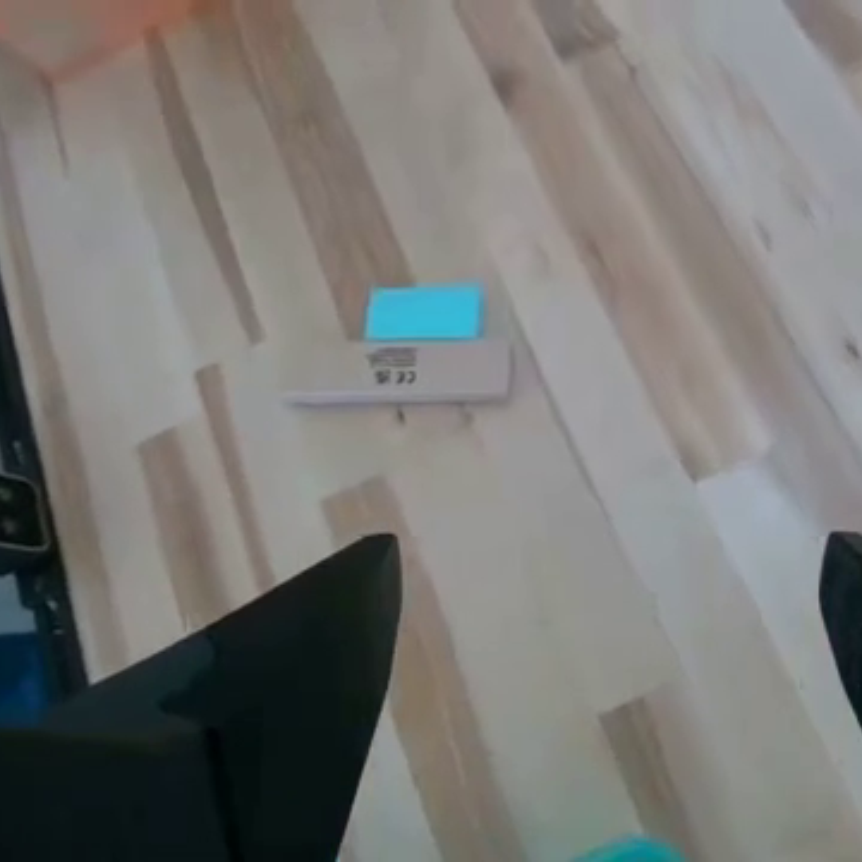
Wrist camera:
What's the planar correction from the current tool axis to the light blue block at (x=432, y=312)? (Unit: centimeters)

6.8 to the left, 2.8 down

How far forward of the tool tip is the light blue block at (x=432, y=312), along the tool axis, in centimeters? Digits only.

31.5

